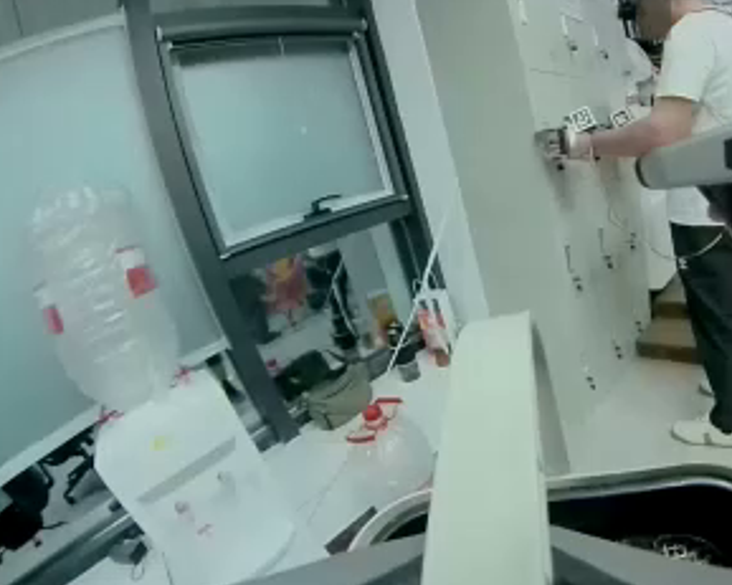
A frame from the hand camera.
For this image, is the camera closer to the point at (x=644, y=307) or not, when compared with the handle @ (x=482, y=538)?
no
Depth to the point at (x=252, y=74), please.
~146.5 centimeters
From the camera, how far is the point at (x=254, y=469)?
~84.3 centimeters
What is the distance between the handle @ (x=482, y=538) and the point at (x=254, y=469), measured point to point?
~89.7 centimeters
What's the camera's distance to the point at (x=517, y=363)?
~10.3 centimeters
